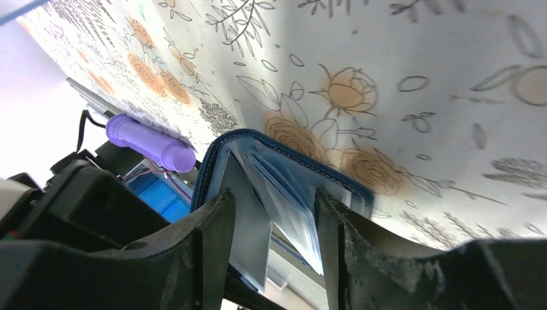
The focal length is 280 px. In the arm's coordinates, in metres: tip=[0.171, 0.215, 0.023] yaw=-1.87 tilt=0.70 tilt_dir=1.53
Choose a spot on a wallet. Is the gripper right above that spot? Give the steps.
Wallet: pixel (272, 177)
Going straight down, the gripper lands at: (284, 181)
Gap right in the image: about -0.007 m
Gap up in the image: about -0.003 m
Image right, in the arm's axes = (cos(yaw), sin(yaw)) = (cos(-1.87), sin(-1.87)) = (-0.295, -0.956)
Image up, in the arm's axes = (-sin(yaw), cos(yaw)) = (0.956, -0.295)
Move = gap right * image right + gap up * image up = -0.007 * (-0.295, -0.956) + (-0.003) * (0.956, -0.295) = (-0.001, 0.008) m
Goal = tip + move = (0.171, 0.215) + (-0.001, 0.008) = (0.170, 0.223) m
Distance to move = sqrt((-0.001)^2 + 0.008^2) = 0.008 m
Lined up (within 0.02 m)? 0.008 < 0.02, so yes
